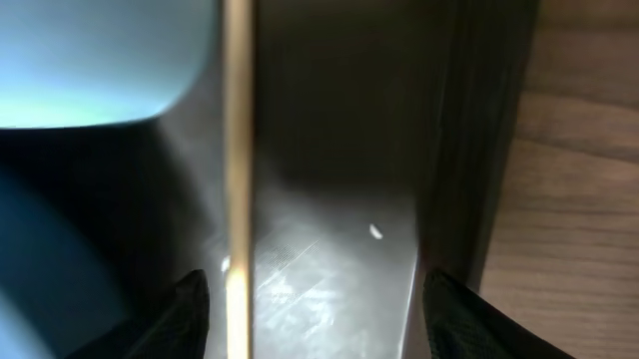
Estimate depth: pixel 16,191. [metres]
Roughly 0.087 metres.
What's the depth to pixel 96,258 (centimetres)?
Roughly 10.3 centimetres.
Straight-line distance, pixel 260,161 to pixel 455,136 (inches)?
Roughly 2.4 inches.
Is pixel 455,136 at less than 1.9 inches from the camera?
No.
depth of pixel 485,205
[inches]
Roughly 4.1 inches.
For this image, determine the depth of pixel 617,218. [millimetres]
Roughly 103 millimetres.
